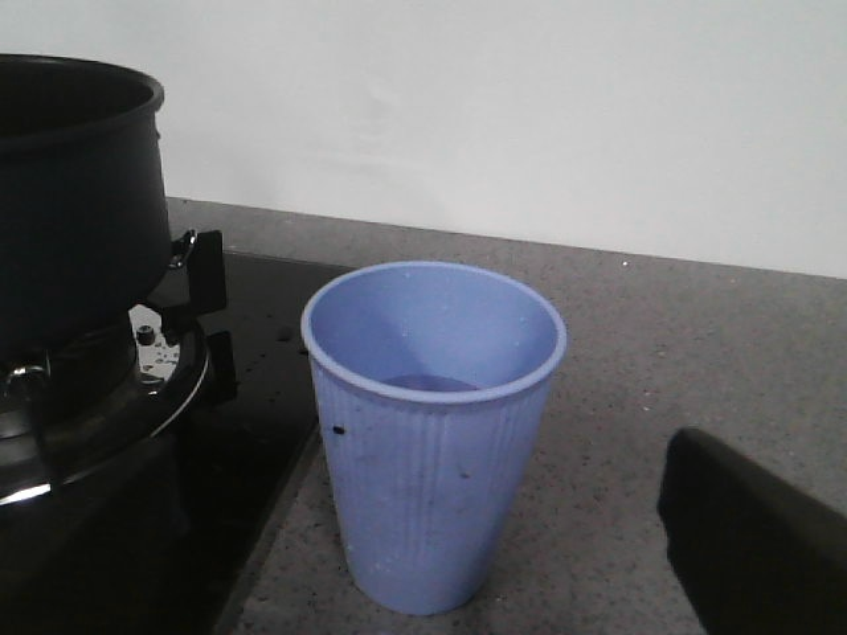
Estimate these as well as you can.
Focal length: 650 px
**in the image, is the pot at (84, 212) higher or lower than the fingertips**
Higher

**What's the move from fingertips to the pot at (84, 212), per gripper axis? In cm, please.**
Left by 12.4 centimeters, up by 1.9 centimeters, forward by 13.7 centimeters

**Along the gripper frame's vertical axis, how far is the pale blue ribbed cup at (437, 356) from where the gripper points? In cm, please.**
Down by 3.7 centimeters

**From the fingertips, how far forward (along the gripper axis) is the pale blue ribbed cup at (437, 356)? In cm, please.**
13.0 centimeters

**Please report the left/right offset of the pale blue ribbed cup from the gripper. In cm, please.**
Right by 0.5 centimeters

